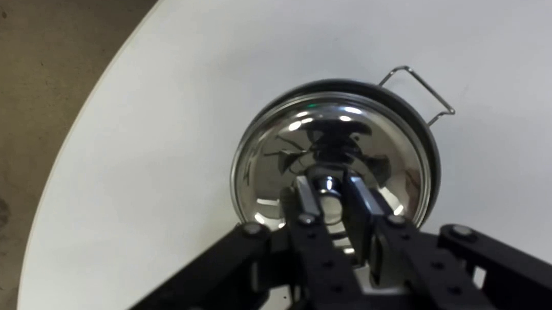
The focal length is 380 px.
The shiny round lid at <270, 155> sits 182 millimetres from the camera.
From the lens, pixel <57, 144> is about 1053 millimetres away.
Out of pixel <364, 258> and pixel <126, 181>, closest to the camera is pixel <364, 258>.
